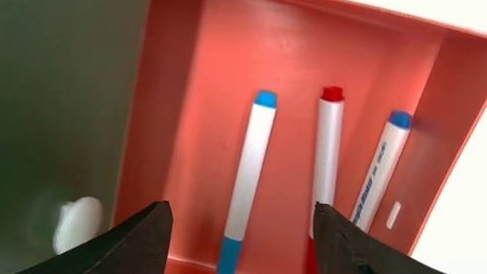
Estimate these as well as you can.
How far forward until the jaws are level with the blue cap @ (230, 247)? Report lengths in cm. 3.9 cm
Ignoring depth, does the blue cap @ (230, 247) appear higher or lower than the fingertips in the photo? lower
